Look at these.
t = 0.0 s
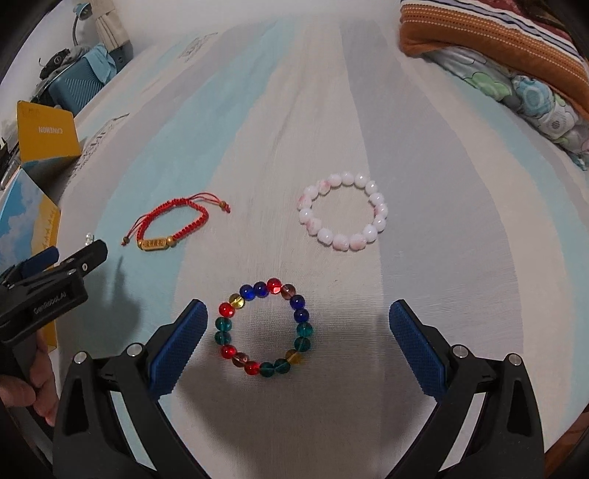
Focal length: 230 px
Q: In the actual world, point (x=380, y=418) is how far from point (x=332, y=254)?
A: Approximately 12.1 cm.
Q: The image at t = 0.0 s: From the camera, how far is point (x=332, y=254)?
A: Approximately 16.1 cm.
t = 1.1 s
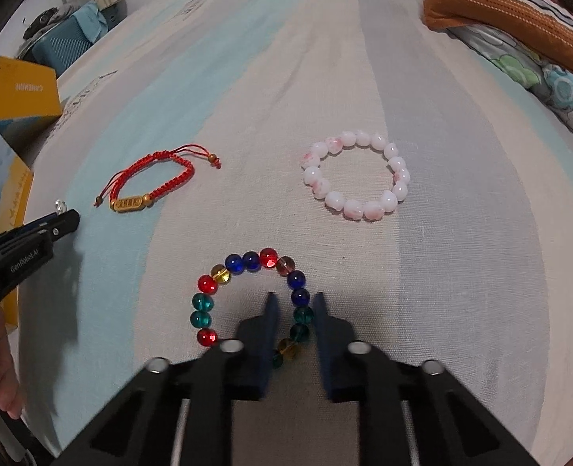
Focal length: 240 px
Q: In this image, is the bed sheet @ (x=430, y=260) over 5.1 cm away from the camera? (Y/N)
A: Y.
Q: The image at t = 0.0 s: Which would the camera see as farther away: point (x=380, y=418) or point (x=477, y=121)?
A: Point (x=477, y=121).
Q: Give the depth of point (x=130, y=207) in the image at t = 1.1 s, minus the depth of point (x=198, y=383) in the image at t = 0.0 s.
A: 2.4 cm.
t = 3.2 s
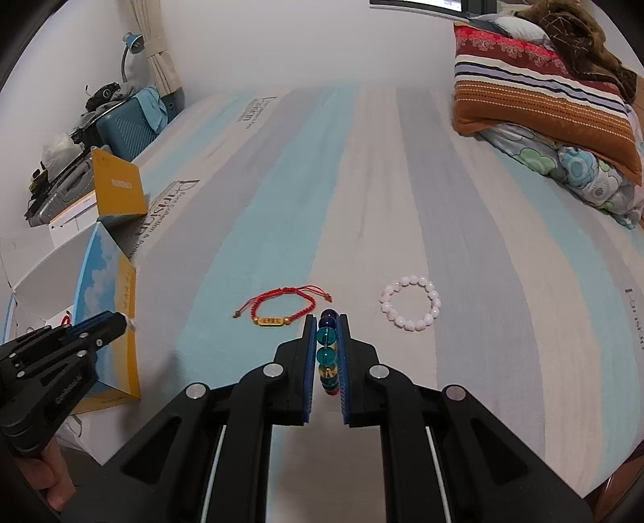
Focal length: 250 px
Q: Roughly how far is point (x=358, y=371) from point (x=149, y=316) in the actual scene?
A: Approximately 33.5 cm.
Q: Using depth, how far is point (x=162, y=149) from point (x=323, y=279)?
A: Approximately 82.7 cm.
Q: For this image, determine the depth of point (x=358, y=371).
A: Approximately 7.5 cm.
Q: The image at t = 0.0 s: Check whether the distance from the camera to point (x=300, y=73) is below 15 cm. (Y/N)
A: N.
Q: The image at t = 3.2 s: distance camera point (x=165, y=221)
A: Approximately 41.8 cm.
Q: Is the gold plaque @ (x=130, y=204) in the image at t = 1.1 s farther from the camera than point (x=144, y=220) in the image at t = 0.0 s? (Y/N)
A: N.
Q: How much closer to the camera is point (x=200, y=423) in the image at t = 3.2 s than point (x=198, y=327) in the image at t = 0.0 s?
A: 5.0 cm.
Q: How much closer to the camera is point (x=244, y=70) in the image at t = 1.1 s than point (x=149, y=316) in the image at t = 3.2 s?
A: 4.2 cm.
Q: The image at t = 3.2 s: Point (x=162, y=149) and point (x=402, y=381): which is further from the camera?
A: Point (x=162, y=149).
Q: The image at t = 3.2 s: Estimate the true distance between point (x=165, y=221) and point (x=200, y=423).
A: Approximately 49.0 cm.
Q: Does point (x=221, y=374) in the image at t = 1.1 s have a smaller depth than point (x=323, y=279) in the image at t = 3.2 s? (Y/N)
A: Y.
